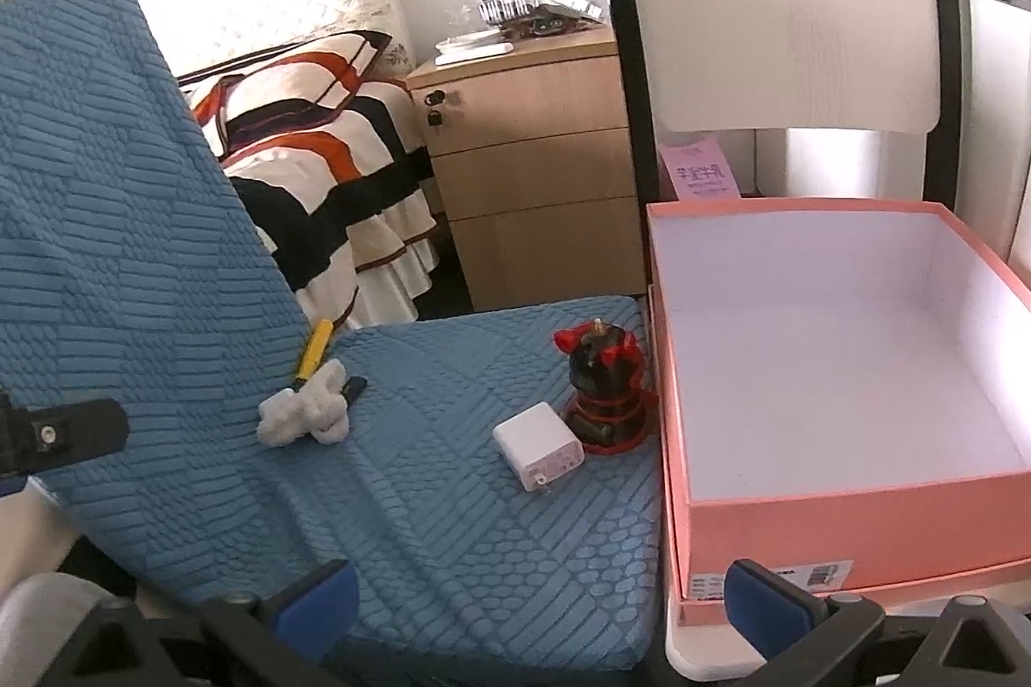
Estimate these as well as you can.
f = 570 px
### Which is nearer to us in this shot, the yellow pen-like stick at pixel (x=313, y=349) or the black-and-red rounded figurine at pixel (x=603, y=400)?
the black-and-red rounded figurine

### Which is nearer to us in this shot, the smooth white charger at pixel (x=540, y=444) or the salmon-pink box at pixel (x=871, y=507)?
the salmon-pink box

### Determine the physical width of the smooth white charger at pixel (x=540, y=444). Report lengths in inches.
I'd put it at 2.1 inches.

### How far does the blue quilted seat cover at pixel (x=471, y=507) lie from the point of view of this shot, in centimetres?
Maybe 42.8 centimetres.

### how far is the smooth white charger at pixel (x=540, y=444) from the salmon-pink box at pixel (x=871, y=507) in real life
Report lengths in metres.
Approximately 0.243 metres.

